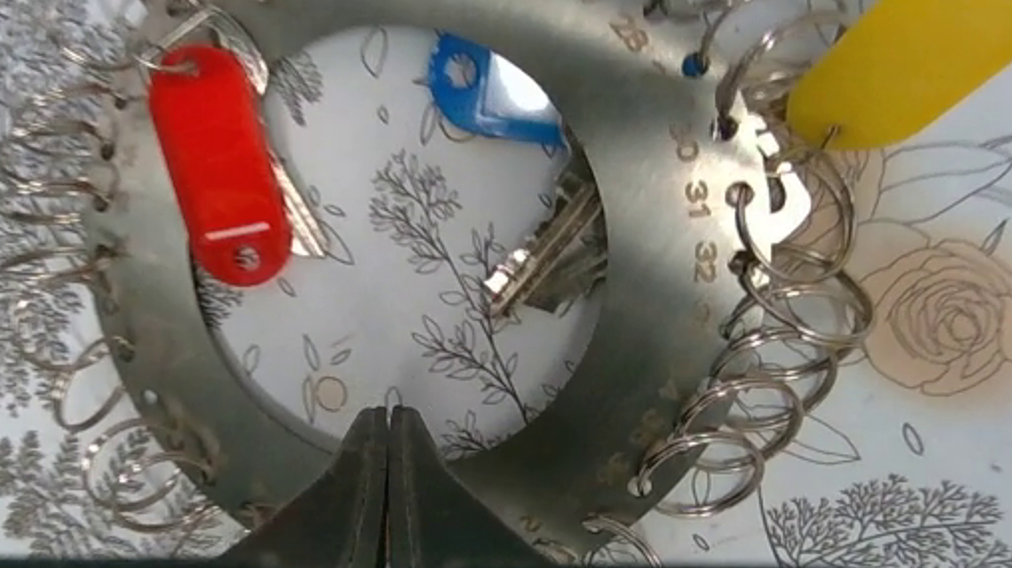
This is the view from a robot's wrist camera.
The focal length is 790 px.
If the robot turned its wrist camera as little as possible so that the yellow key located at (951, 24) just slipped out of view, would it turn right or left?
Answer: Left.
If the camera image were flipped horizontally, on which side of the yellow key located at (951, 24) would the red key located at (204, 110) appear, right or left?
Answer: Right.
